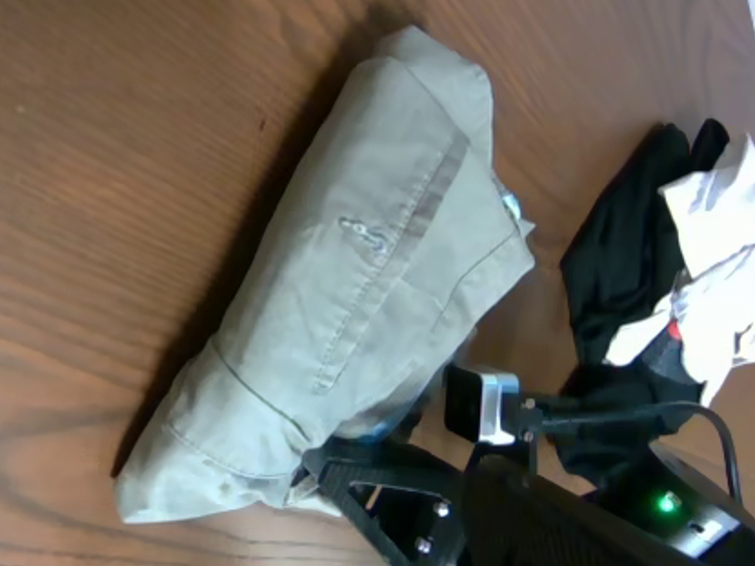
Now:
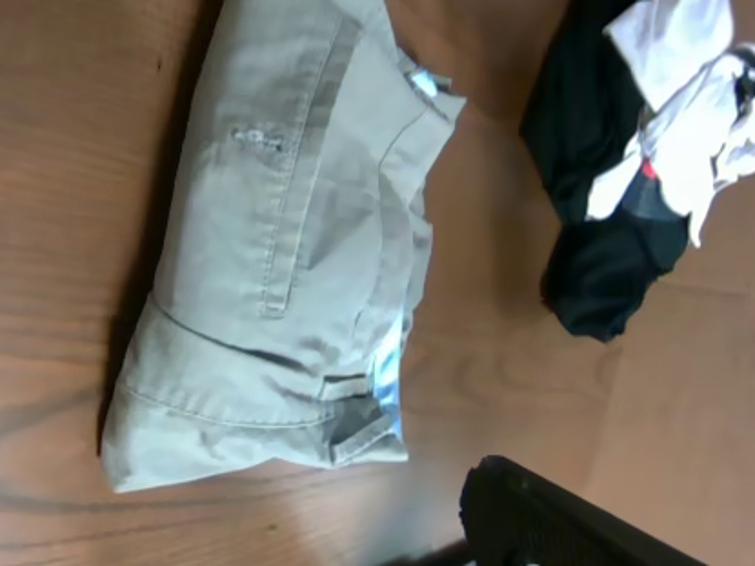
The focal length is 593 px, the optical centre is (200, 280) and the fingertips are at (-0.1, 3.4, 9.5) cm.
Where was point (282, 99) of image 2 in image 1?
[391, 200]
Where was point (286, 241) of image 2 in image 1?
[353, 328]
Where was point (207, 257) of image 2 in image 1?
[286, 326]
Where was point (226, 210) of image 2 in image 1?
[313, 287]
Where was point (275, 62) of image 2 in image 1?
[393, 162]
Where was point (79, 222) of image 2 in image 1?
[153, 251]
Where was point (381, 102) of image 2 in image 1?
[472, 220]
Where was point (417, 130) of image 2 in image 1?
[502, 254]
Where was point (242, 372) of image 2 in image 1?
[282, 438]
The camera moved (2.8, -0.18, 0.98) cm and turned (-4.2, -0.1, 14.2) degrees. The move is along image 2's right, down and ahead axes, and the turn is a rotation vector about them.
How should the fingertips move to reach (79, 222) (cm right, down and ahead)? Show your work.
Match in image 1: (153, 251)
Lens distortion: small
Without the rotation = (153, 251) rotated by (4.2, 0.1, -14.2) degrees = (143, 220)
Shift in x = 143 - 79 = 64 px
Pixels from centre = 143 - 200 = -57 px
Depth = (focal length * move right - pixels from centre * move ahead) / shift = (593 * 2.8 - (-57) * 0.98) / 64 = (1660.4 - (-55.86)) / 64 = 1716.26 / 64 = 26.8 cm
Right of the camera = (x - centre x) * depth / focal length = (79 - 200) * 26.8 / 593 = -5.5 cm
Down from the camera = (y - centre y) * depth / focal length = (222 - 280) * 26.8 / 593 = -2.6 cm
From the fingertips = (right, down, depth) - fingertips = (-5.5, -2.6, 26.8) - (-0.1, 3.4, 9.5) = (-5.4, -6.0, 17.3) cm
Between the fingers? no
